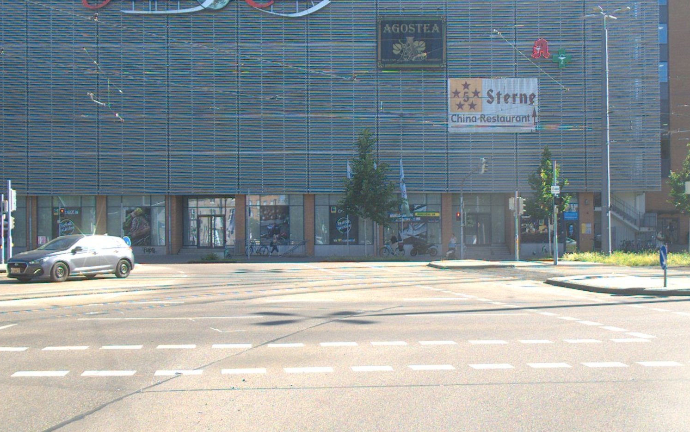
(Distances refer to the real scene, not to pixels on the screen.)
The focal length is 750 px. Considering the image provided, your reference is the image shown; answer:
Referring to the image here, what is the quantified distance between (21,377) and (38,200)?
55.2 metres

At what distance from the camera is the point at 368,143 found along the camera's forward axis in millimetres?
49259

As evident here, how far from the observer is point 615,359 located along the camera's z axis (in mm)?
8809

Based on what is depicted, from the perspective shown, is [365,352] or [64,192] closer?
[365,352]

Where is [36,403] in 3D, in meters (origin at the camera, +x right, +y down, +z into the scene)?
(-2.68, 1.55, 6.57)

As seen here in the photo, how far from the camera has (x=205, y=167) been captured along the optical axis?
190ft

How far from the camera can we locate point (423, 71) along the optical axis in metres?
57.8

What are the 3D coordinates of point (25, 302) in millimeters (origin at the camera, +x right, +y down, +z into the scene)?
(-6835, 1761, 16246)

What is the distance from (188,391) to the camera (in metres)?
7.12

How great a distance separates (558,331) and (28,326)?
26.7ft

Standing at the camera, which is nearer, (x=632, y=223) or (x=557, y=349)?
(x=557, y=349)

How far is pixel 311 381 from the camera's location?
24.6ft

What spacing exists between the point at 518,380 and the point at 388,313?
581cm

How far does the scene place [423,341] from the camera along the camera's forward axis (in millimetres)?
9997

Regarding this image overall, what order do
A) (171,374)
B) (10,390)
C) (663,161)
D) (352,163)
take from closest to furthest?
(10,390) < (171,374) < (352,163) < (663,161)

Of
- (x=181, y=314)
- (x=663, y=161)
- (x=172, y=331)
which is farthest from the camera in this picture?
(x=663, y=161)

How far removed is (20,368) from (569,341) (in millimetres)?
6889

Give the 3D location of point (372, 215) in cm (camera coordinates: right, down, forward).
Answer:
(186, -5, 4958)

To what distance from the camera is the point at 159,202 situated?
58.6 metres

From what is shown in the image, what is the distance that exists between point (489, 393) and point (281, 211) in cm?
5178

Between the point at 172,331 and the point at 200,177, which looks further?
the point at 200,177

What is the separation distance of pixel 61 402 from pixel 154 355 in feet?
7.71

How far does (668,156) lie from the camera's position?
6292 centimetres
